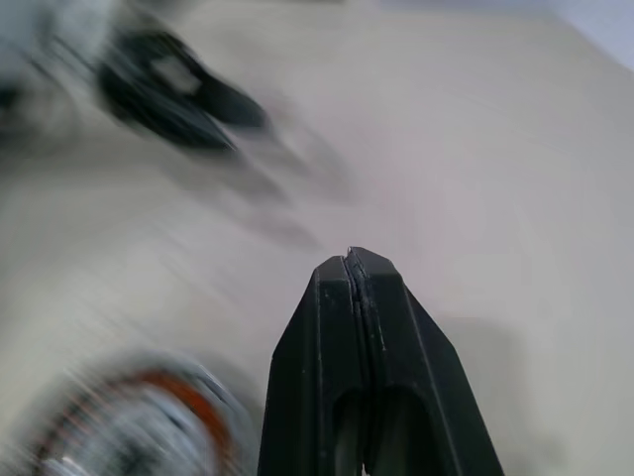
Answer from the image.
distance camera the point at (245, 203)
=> 28.3 centimeters
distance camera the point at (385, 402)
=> 6.0 centimeters
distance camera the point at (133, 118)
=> 25.8 centimeters
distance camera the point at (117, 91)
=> 24.4 centimeters
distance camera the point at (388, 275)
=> 7.6 centimeters
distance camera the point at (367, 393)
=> 6.1 centimeters
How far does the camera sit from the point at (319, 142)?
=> 33.7 centimeters
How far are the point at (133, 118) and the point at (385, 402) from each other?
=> 25.8 centimeters
